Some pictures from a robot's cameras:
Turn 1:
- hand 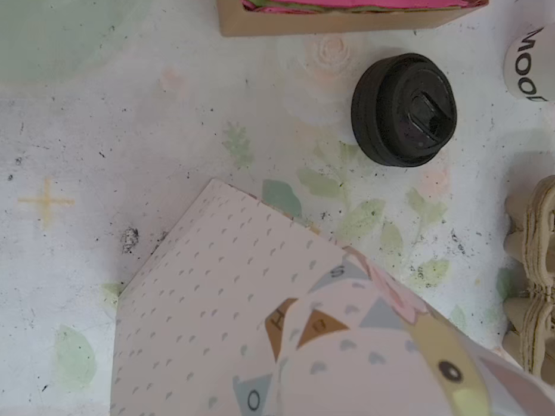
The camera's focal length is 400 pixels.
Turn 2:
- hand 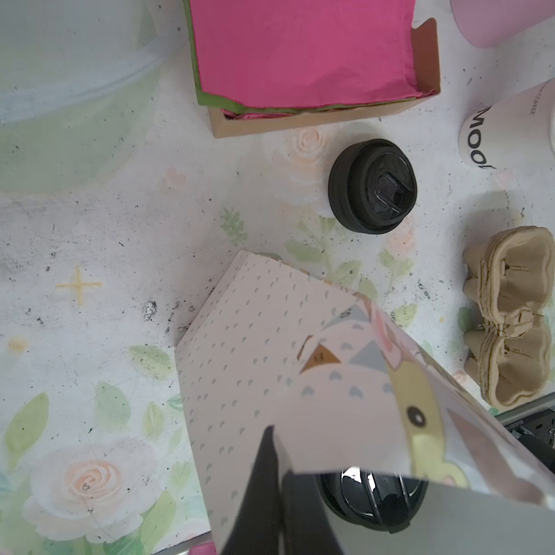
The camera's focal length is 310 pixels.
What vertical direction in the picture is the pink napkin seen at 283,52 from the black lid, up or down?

Up

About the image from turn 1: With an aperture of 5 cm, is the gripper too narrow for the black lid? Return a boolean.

True

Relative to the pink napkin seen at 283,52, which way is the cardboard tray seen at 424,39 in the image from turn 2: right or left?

Right

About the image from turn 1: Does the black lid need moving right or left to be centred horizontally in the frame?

Left

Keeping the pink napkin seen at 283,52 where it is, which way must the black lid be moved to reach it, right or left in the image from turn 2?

Left

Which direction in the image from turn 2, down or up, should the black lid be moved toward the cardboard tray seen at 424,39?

Up

